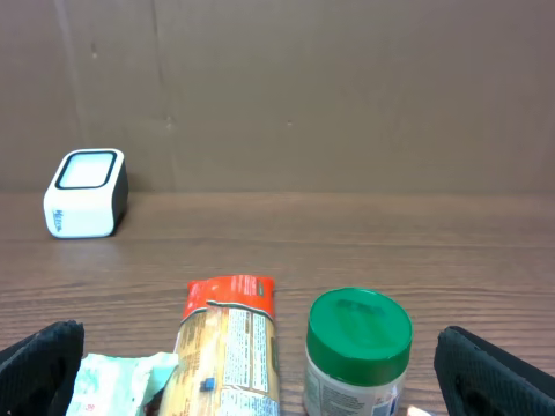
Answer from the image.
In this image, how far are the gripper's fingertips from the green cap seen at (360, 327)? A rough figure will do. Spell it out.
sixteen centimetres
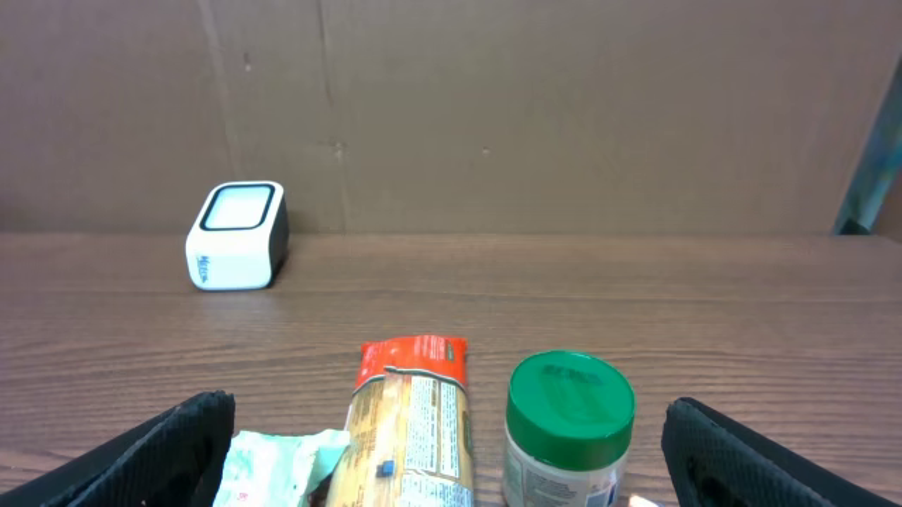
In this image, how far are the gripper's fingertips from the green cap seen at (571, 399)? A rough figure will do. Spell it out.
sixteen centimetres
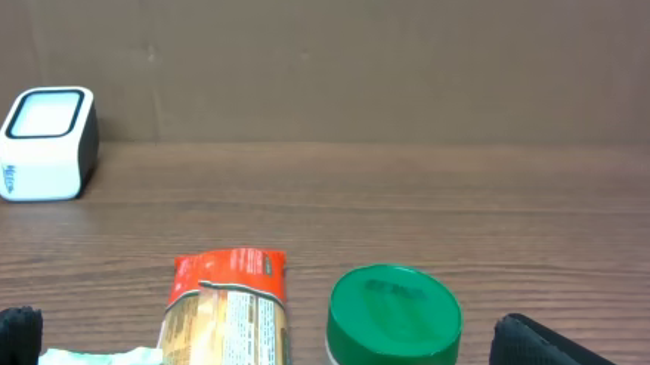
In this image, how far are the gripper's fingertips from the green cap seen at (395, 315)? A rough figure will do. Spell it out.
sixteen centimetres
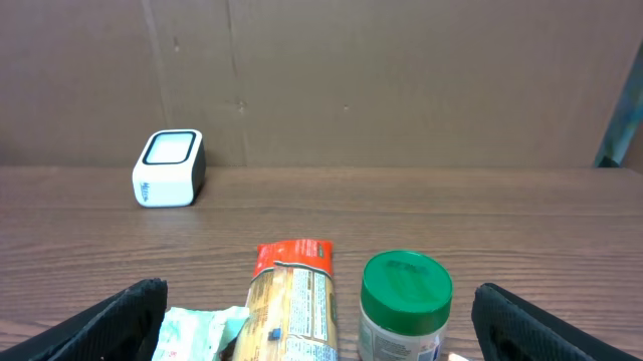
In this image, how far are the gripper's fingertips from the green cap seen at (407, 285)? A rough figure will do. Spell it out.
sixteen centimetres
